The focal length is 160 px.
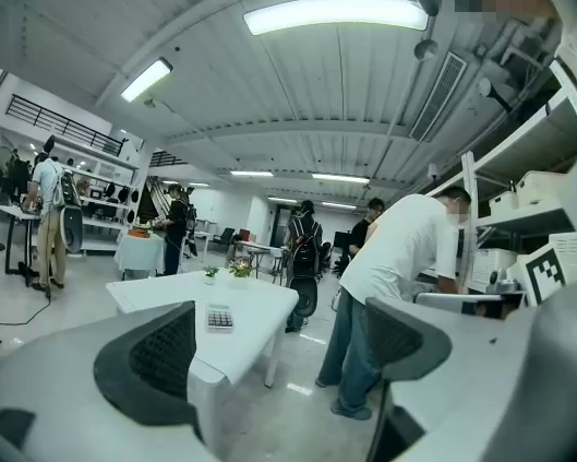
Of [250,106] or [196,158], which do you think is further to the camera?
[196,158]

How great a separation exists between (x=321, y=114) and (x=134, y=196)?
376.4 cm

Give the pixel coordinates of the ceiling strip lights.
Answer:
(335, 15)

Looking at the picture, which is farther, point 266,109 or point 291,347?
point 266,109

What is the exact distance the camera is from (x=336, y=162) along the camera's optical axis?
3428mm

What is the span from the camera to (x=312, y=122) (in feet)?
7.235

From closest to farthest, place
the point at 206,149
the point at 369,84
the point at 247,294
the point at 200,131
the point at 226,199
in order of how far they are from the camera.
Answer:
the point at 247,294 → the point at 369,84 → the point at 200,131 → the point at 206,149 → the point at 226,199

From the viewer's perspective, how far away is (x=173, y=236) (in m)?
2.146

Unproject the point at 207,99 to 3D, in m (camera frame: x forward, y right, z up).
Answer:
(1.981, -1.271, 2.057)

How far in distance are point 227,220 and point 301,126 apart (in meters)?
3.776

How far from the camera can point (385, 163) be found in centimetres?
296.9

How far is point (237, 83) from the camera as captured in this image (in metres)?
1.638

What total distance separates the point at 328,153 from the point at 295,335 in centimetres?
322.6

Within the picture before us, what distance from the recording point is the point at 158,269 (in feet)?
7.237

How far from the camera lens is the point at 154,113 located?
2.248m

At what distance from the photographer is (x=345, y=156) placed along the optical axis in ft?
10.188

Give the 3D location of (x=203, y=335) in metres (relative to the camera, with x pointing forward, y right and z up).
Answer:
(0.417, -0.250, -0.318)

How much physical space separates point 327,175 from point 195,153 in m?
3.679
